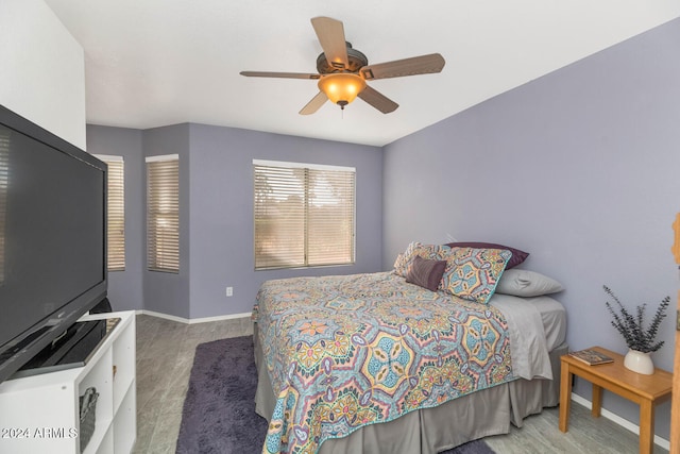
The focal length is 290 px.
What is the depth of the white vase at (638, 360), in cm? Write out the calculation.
Endpoints: (623, 359), (654, 366)
True span ≈ 17.6 cm
Span in the image = √((654 - 623)² + (366 - 359)²) = 32 px
Distance = focal length · true span / span in the image = 290 · 17.6 / 32 = 159.5 cm
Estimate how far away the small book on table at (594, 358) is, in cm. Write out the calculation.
Endpoints: (572, 352), (610, 363)
True span ≈ 24.2 cm
Span in the image = √((610 - 572)² + (363 - 352)²) = 40 px
Distance = focal length · true span / span in the image = 290 · 24.2 / 40 = 175.4 cm
